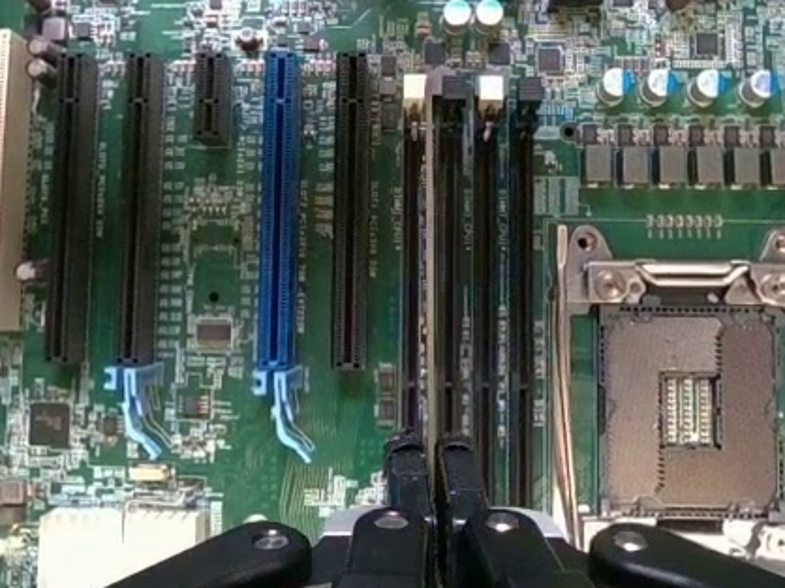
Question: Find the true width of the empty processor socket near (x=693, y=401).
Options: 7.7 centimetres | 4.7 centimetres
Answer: 4.7 centimetres

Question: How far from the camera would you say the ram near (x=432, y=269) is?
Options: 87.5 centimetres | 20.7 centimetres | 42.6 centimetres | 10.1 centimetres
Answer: 20.7 centimetres

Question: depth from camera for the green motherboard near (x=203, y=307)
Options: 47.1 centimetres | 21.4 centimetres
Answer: 21.4 centimetres

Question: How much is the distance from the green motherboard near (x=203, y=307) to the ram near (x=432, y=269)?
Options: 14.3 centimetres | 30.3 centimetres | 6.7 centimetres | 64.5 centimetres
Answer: 6.7 centimetres

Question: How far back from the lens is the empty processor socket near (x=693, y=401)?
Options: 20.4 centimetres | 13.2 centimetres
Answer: 20.4 centimetres

